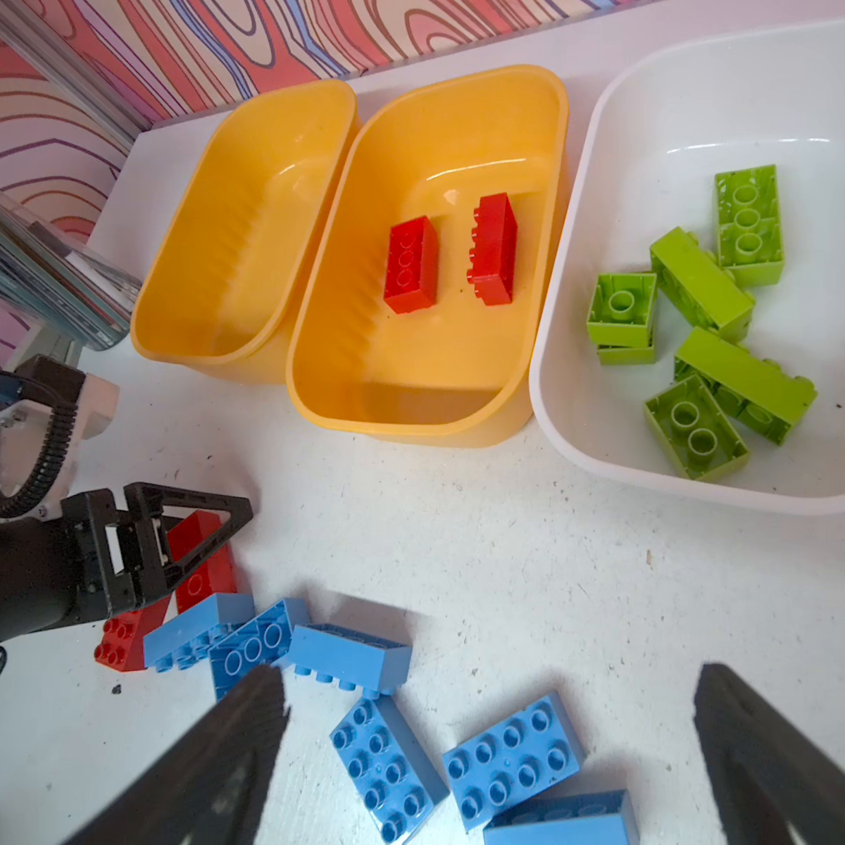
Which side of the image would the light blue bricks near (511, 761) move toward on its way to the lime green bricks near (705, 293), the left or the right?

Right.

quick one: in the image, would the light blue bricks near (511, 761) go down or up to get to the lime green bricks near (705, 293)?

Up.

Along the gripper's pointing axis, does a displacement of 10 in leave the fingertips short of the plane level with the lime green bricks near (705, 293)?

No.

